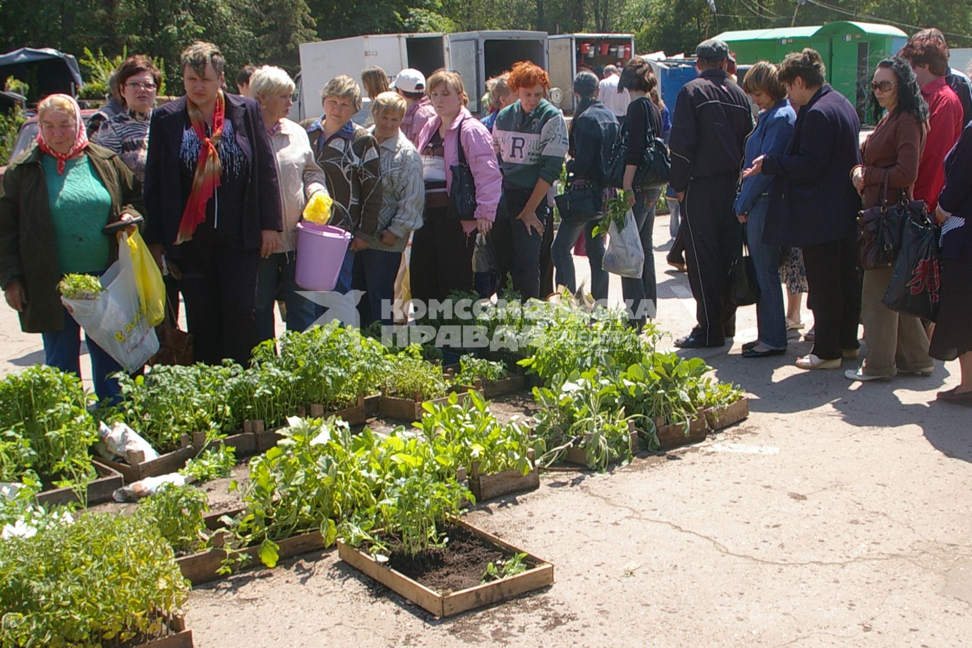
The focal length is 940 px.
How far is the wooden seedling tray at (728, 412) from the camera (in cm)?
559.0
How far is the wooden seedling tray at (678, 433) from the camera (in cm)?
528.9
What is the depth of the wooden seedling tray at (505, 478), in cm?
457.0
